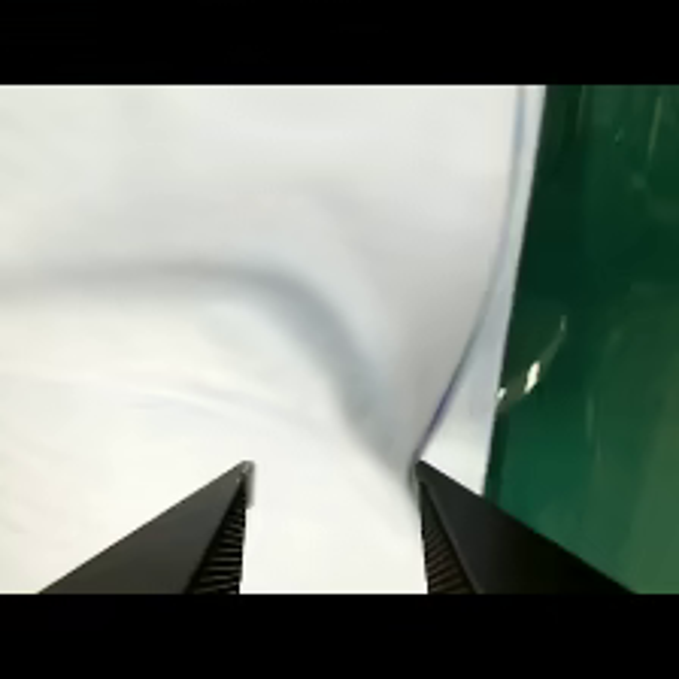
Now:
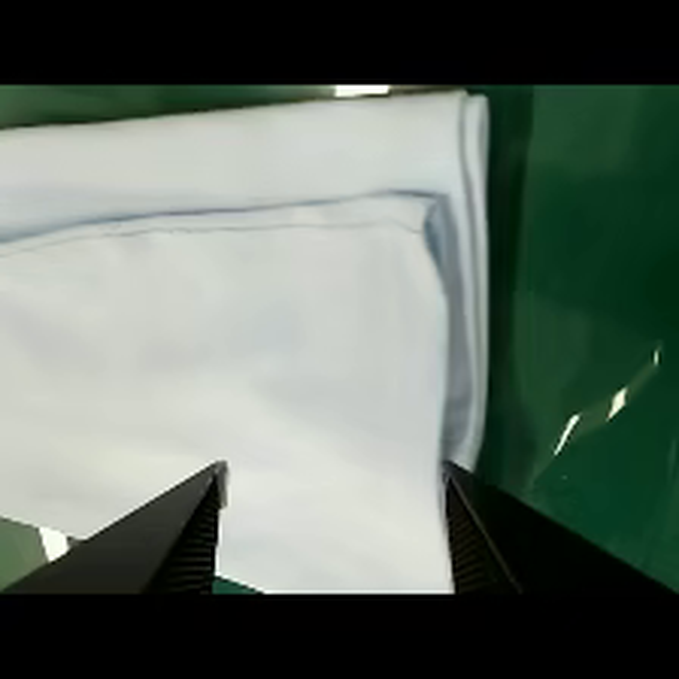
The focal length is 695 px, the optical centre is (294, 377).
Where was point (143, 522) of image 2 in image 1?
on the gripper
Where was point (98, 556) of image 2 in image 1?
on the gripper
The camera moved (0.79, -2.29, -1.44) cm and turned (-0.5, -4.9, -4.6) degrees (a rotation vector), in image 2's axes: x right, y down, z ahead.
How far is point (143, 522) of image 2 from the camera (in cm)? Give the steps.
In image 1: it moves with the camera, so can't triangulate
Depth by eye ≈ 12.7 cm
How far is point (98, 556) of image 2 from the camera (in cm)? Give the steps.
In image 1: it moves with the camera, so can't triangulate
Depth by eye ≈ 11.3 cm
